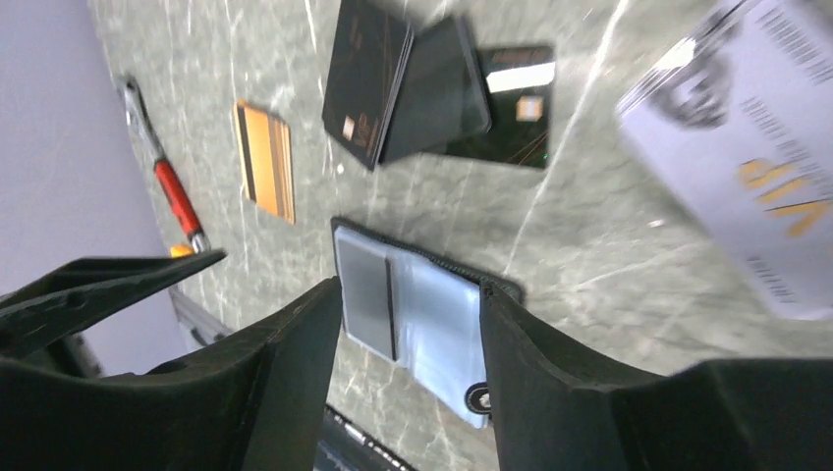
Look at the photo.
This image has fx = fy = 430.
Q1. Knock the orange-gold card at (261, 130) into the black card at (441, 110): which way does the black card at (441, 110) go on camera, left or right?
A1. Right.

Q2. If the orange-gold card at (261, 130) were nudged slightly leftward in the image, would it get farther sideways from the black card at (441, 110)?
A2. Yes.

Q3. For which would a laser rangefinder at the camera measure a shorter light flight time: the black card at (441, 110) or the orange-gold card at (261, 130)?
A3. The black card.

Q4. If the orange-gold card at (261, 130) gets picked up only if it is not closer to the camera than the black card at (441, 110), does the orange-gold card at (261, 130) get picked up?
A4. Yes.

